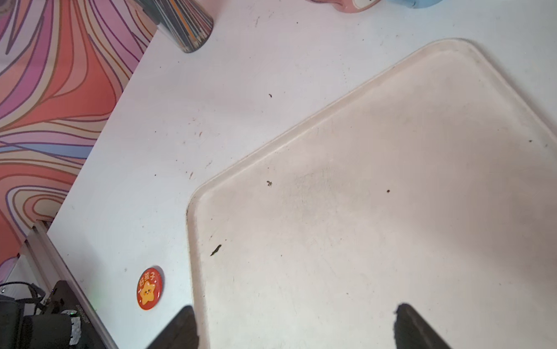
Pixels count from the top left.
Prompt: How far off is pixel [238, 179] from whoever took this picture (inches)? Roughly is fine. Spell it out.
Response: fifteen inches

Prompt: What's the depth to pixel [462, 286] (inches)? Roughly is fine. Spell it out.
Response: nine inches

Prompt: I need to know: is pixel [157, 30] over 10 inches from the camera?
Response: yes

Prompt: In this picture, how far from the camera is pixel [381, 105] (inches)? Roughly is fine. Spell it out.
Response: twelve inches

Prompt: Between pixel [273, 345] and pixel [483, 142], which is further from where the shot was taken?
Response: pixel [273, 345]

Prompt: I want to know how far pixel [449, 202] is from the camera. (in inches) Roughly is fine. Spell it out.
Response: nine inches

